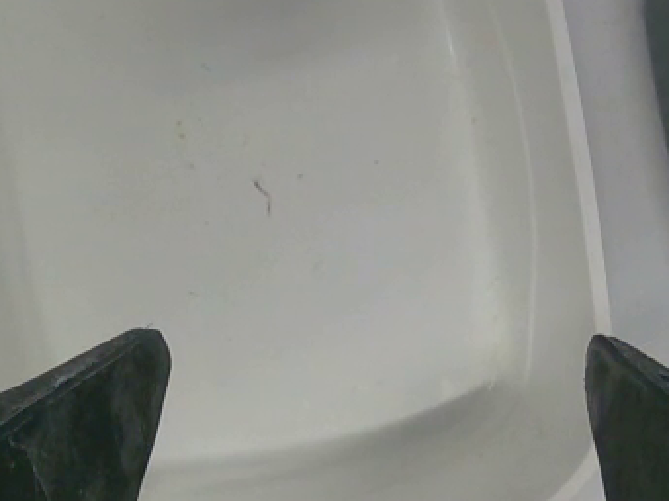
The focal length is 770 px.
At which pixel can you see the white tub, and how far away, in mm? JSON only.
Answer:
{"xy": [229, 175], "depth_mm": 384}

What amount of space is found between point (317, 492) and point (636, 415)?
0.954 feet

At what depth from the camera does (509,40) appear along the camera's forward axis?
373 millimetres

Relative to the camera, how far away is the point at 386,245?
1.303ft

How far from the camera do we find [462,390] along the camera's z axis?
0.405 meters

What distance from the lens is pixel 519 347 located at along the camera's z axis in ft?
1.345

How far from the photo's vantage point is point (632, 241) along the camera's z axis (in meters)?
0.420

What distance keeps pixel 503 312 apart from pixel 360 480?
0.116 meters

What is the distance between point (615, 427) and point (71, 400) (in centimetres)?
8.6

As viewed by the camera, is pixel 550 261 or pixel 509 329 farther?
pixel 509 329

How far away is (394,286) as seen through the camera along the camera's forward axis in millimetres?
398

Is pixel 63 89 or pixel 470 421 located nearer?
pixel 63 89

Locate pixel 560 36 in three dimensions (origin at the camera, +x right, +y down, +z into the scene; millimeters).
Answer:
(101, -95, 333)

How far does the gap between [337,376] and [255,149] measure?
0.122m

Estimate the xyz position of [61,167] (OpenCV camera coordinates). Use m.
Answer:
(-0.127, -0.039, 0.372)

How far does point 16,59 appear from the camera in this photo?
0.368 metres

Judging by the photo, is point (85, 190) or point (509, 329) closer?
point (85, 190)

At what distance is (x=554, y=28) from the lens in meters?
0.333
